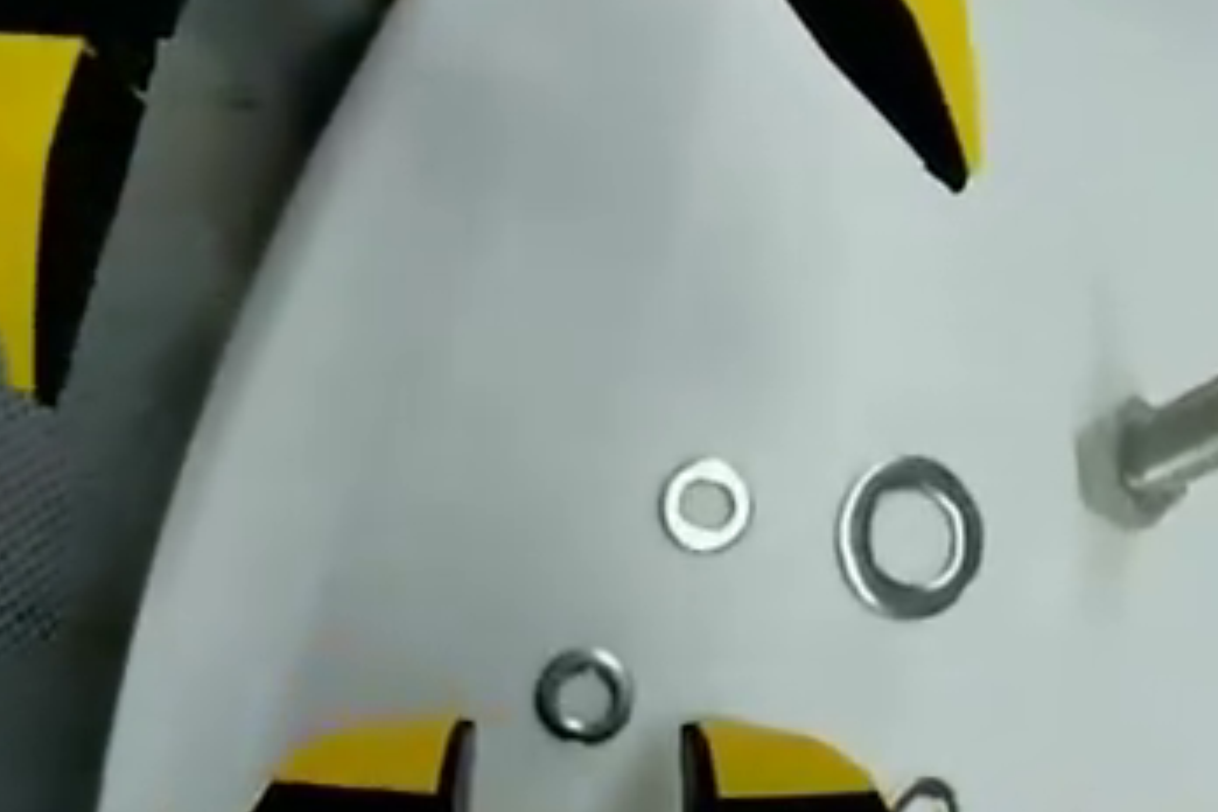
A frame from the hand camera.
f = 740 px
> Scanning the image column by column from right to left, which do you reach first, the small washer at column 708, row 474 or the large bolt at column 1153, row 453?
[A] the large bolt [B] the small washer
[A] the large bolt
> To separate the small washer at column 708, row 474 from the large bolt at column 1153, row 453 by inserting the gripper between them, on which side of the large bolt at column 1153, row 453 does it enter in the image, left or right?
[A] left [B] right
[A] left
